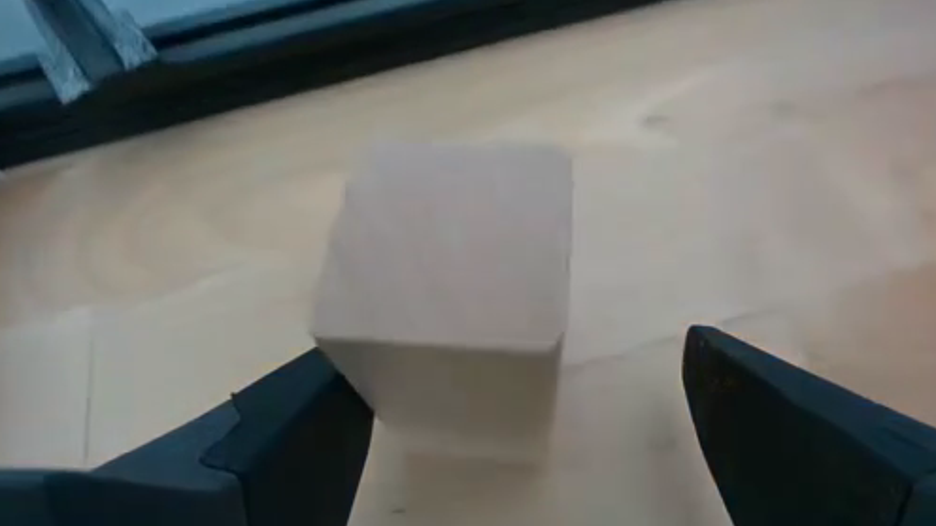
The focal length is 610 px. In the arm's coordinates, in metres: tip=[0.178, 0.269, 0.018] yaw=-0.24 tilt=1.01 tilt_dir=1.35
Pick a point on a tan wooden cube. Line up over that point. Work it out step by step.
Tan wooden cube: at (450, 295)
Spot straight below the gripper: (528, 360)
Error right in the picture ≈ -0.012 m
Error up in the picture ≈ -0.011 m (as if seen from straight overhead; perspective puts the point's pixel above the landing spot)
Picture right, in the arm's axes = (cos(yaw), sin(yaw)) = (cos(-0.24), sin(-0.24)) = (0.971, -0.238)
Picture up, in the arm's axes = (-sin(yaw), cos(yaw)) = (0.238, 0.971)
Move = error right * picture right + error up * picture up = -0.012 * (0.971, -0.238) + (-0.011) * (0.238, 0.971) = (-0.014, -0.008) m
Target = tip + move = (0.178, 0.269) + (-0.014, -0.008) = (0.164, 0.261) m
Length of the move = sqrt((-0.014)^2 + (-0.008)^2) = 0.016 m
Lined up already (within 0.02 m)? 0.016 < 0.02, so yes
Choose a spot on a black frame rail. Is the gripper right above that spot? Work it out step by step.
Black frame rail: at (431, 4)
Spot straight below the gripper: (528, 360)
Error right in the picture ≈ -0.021 m
Error up in the picture ≈ 0.103 m
Picture right, in the arm's axes = (cos(yaw), sin(yaw)) = (cos(-0.24), sin(-0.24)) = (0.971, -0.238)
Picture up, in the arm's axes = (-sin(yaw), cos(yaw)) = (0.238, 0.971)
Move = error right * picture right + error up * picture up = -0.021 * (0.971, -0.238) + 0.103 * (0.238, 0.971) = (0.004, 0.105) m
Target = tip + move = (0.178, 0.269) + (0.004, 0.105) = (0.182, 0.374) m
Length of the move = sqrt(0.004^2 + 0.105^2) = 0.105 m
Lined up (within 0.02 m)? 0.105 >= 0.02, so no
